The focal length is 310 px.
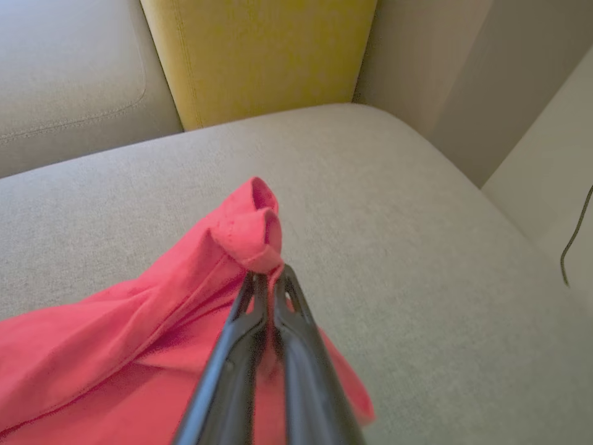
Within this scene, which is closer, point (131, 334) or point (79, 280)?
point (131, 334)

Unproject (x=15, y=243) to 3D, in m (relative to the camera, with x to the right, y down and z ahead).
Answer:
(-0.239, 0.016, 0.232)

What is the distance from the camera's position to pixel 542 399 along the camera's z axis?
0.660ft

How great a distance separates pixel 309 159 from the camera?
319 millimetres

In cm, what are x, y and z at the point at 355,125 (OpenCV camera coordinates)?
(6.6, -10.9, 36.4)

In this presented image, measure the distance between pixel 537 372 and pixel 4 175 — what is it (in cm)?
64.7

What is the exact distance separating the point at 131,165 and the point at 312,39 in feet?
0.991

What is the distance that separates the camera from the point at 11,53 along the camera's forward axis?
0.464 metres

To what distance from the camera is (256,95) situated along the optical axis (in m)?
0.470

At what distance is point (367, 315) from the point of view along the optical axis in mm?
220

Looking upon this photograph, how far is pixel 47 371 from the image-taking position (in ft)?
0.461

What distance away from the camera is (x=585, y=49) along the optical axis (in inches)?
16.94

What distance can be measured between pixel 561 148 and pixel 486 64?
252 millimetres

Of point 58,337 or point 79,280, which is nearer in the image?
point 58,337

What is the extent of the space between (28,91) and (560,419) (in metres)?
0.683

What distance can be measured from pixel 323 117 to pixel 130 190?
0.232 meters

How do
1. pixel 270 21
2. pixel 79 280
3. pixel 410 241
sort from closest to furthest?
pixel 79 280
pixel 410 241
pixel 270 21

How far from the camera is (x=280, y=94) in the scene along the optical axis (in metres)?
0.484

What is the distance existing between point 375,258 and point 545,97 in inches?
16.97

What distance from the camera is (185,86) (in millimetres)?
442

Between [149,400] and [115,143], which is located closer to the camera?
[149,400]

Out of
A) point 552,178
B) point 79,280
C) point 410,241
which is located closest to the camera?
point 79,280

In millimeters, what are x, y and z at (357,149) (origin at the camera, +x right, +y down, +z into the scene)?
(63, -76, 334)
